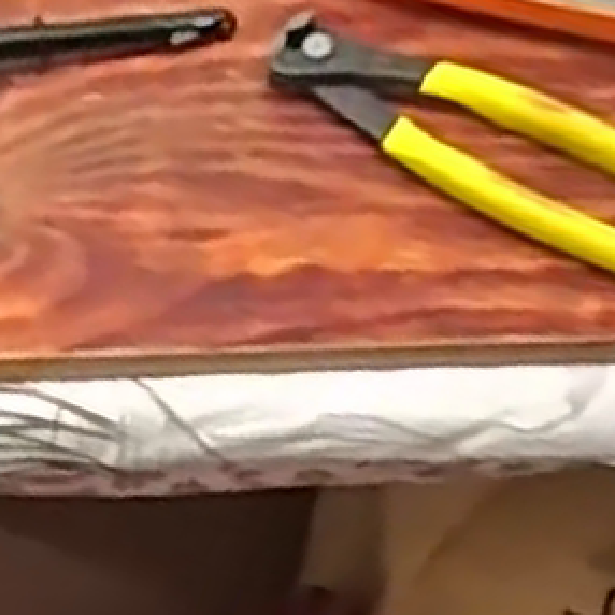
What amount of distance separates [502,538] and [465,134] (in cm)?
30.3

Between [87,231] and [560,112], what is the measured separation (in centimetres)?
15.7

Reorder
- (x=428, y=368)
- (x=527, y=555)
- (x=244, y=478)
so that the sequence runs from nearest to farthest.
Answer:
(x=428, y=368) < (x=244, y=478) < (x=527, y=555)

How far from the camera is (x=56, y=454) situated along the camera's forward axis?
1.521 feet

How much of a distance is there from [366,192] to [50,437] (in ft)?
0.421

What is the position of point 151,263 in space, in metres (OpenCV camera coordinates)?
(-0.049, -0.014, 0.465)

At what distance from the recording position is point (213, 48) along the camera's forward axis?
0.514 metres

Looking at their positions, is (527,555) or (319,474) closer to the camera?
(319,474)

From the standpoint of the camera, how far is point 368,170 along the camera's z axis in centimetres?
49.1

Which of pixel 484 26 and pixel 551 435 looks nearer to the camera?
pixel 551 435

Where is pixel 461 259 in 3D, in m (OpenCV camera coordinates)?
(0.048, -0.015, 0.474)

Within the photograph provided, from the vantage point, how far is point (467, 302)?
463 millimetres

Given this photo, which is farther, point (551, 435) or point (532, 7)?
point (532, 7)

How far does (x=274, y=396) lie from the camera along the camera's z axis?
461 mm

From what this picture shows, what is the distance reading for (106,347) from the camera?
45.1cm

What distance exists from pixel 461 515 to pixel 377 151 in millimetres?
291

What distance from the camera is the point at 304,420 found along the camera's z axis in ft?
1.523

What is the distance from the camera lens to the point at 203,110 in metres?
0.504

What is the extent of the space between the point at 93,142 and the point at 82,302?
0.066m

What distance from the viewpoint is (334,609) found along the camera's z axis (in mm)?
705

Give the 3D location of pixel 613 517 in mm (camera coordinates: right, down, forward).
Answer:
(156, 107, 765)

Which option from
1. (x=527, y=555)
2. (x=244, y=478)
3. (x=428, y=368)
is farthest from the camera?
(x=527, y=555)

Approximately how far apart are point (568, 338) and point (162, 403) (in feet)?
0.415
